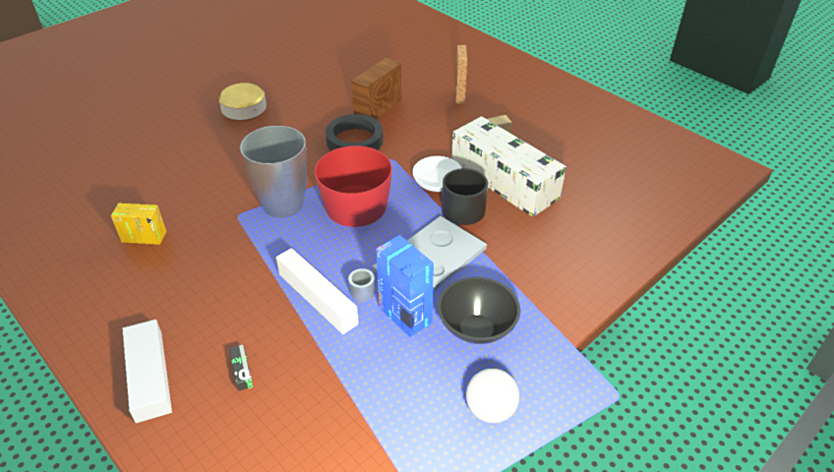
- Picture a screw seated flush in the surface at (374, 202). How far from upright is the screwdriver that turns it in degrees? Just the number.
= 82
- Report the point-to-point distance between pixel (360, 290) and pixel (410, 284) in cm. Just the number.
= 12.4
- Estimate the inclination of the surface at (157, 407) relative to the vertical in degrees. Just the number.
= 1
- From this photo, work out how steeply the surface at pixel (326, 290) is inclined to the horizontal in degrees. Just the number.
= 0
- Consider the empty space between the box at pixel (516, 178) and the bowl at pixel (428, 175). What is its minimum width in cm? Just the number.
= 1.2
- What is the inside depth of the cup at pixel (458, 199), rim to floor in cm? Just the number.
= 5.5
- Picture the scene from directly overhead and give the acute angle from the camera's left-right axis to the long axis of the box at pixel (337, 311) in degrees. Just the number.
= 47
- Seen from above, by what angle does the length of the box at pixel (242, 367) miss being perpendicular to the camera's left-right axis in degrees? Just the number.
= 20
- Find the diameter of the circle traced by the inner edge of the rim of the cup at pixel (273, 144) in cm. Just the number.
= 9.5
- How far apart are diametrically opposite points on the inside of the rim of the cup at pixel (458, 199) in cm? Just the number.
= 6.4
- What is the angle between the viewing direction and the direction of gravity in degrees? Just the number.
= 46
